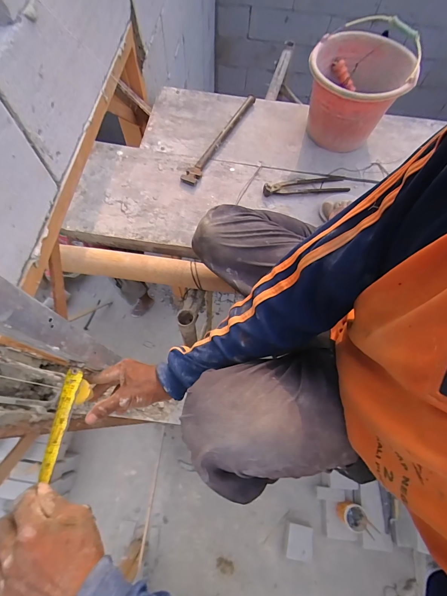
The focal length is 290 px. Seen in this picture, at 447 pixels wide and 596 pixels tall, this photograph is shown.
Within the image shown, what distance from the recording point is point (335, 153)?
2.957 feet

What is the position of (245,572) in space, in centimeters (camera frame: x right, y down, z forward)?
(16.3, 203.5, 215.6)

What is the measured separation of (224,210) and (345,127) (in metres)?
0.509

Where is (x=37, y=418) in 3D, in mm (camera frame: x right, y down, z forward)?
(-354, 230, 556)

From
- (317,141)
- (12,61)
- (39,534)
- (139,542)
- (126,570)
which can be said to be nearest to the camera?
(39,534)

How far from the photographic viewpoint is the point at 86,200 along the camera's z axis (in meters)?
0.769

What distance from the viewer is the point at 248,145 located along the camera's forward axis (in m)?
0.902

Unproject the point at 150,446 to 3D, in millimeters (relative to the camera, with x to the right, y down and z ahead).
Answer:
(-618, 1256, 2467)

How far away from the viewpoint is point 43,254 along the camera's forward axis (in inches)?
20.61

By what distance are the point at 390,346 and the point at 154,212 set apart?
0.667m

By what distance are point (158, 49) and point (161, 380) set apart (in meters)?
1.232

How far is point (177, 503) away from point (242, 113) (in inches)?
102.73

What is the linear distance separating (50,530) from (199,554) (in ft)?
8.240

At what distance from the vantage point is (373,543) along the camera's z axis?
2116 mm

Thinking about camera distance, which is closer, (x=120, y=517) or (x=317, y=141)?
(x=317, y=141)

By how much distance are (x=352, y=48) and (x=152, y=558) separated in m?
2.999

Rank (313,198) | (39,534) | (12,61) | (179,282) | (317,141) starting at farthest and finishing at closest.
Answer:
(317,141) > (313,198) > (179,282) > (12,61) > (39,534)

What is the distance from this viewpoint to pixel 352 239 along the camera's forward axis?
0.997 ft

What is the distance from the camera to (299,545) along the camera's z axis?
2151mm

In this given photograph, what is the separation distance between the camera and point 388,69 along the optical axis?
0.818m

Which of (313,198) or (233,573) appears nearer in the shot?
(313,198)

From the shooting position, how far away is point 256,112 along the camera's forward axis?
95.5cm
